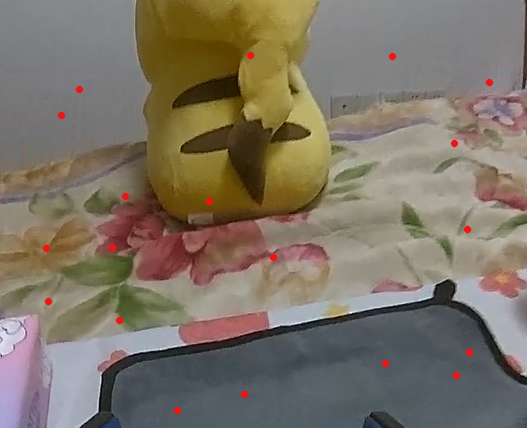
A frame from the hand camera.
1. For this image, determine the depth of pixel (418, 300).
47.4 centimetres
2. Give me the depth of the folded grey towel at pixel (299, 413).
34.5 centimetres
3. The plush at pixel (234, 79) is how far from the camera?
62.2 centimetres
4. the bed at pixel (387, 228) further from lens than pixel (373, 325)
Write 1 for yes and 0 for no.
1
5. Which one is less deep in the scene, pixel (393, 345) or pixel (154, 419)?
Pixel (154, 419)
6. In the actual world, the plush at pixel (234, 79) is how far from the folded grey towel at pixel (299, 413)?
40.2 centimetres
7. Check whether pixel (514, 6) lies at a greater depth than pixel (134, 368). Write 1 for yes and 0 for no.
1
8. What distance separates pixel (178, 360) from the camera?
40.4 centimetres
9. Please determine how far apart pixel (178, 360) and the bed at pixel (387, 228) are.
32.8 centimetres
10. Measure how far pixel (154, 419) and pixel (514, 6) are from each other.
192.4 centimetres
